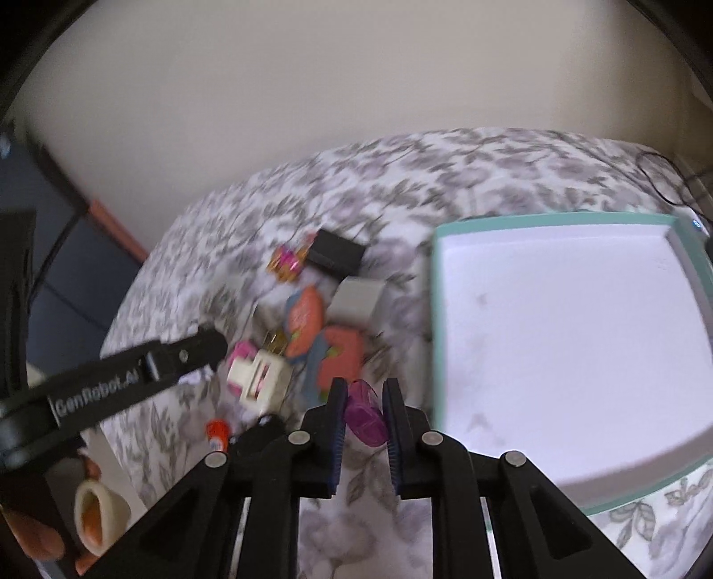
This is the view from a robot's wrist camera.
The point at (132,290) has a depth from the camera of 584 millimeters.
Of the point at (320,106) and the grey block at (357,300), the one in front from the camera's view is the grey block at (357,300).
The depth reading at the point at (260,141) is 498 millimeters.
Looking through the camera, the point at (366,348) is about 227 millimeters away.
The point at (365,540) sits 145 millimeters from the camera.
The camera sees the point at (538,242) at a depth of 207 millimeters.
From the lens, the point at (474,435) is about 158 millimeters away.
